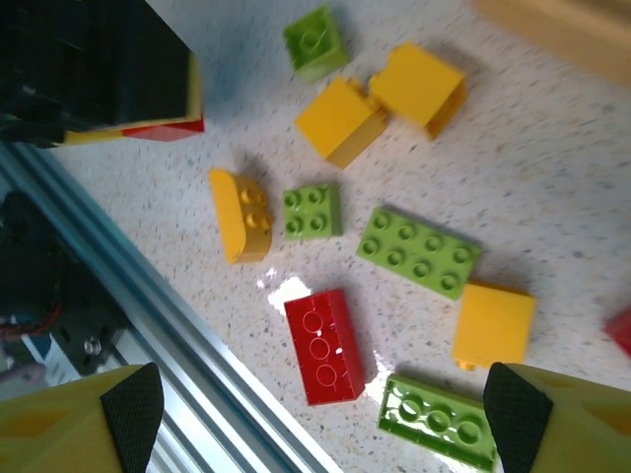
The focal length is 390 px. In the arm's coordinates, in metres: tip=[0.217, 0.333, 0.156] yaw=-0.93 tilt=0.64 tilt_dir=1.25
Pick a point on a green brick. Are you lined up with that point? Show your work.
Green brick: pixel (406, 246)
Going straight down, the gripper lands at: (419, 311)
Error right in the picture ~ -0.005 m
Error up in the picture ~ 0.037 m
Picture right, in the arm's axes = (cos(yaw), sin(yaw)) = (cos(-0.93), sin(-0.93)) = (0.598, -0.802)
Picture up, in the arm's axes = (-sin(yaw), cos(yaw)) = (0.802, 0.598)
Move = error right * picture right + error up * picture up = -0.005 * (0.598, -0.802) + 0.037 * (0.802, 0.598) = (0.027, 0.026) m
Goal = tip + move = (0.217, 0.333) + (0.027, 0.026) = (0.244, 0.359) m
Distance to move = sqrt(0.027**2 + 0.026**2) = 0.037 m
Lined up (within 0.02 m)? 0.037 >= 0.02, so no
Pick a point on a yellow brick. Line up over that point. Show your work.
Yellow brick: pixel (342, 120)
Going straight down, the gripper lands at: (419, 311)
Error right in the picture ~ -0.034 m
Error up in the picture ~ 0.108 m
Picture right, in the arm's axes = (cos(yaw), sin(yaw)) = (cos(-0.93), sin(-0.93)) = (0.598, -0.802)
Picture up, in the arm's axes = (-sin(yaw), cos(yaw)) = (0.802, 0.598)
Move = error right * picture right + error up * picture up = -0.034 * (0.598, -0.802) + 0.108 * (0.802, 0.598) = (0.066, 0.092) m
Goal = tip + move = (0.217, 0.333) + (0.066, 0.092) = (0.283, 0.425) m
Distance to move = sqrt(0.066**2 + 0.092**2) = 0.113 m
Lined up to begin with (within 0.02 m)? 0.113 >= 0.02, so no
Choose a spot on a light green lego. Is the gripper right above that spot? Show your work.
Light green lego: pixel (312, 212)
Going straight down, the gripper lands at: (419, 311)
Error right in the picture ~ -0.059 m
Error up in the picture ~ 0.059 m
Picture right, in the arm's axes = (cos(yaw), sin(yaw)) = (cos(-0.93), sin(-0.93)) = (0.598, -0.802)
Picture up, in the arm's axes = (-sin(yaw), cos(yaw)) = (0.802, 0.598)
Move = error right * picture right + error up * picture up = -0.059 * (0.598, -0.802) + 0.059 * (0.802, 0.598) = (0.012, 0.083) m
Goal = tip + move = (0.217, 0.333) + (0.012, 0.083) = (0.229, 0.416) m
Distance to move = sqrt(0.012**2 + 0.083**2) = 0.084 m
Lined up (within 0.02 m)? 0.084 >= 0.02, so no
